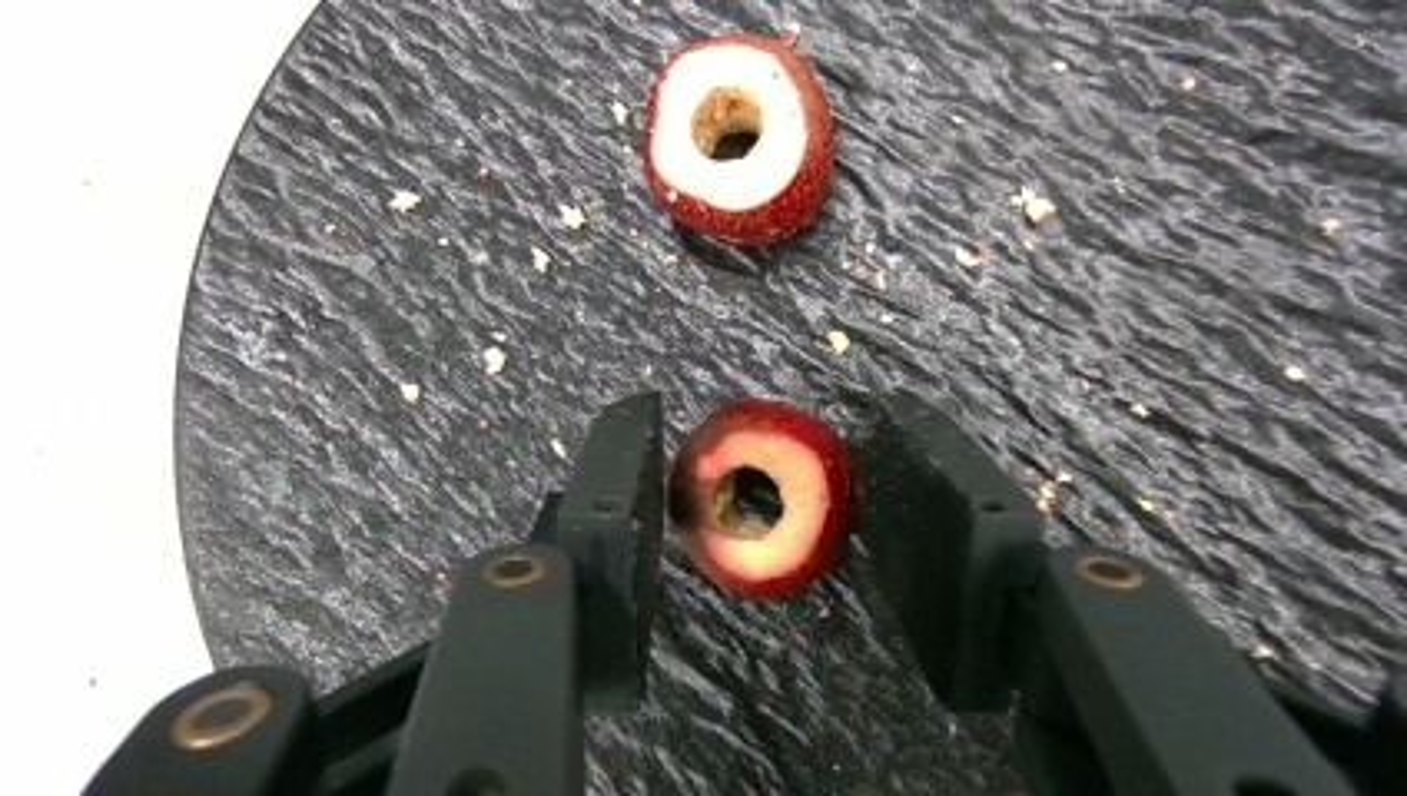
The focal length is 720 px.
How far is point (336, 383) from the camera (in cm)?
13.3
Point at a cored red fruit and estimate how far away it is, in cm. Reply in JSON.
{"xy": [758, 475], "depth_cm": 10.3}
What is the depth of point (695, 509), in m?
0.099
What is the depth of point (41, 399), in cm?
16.8
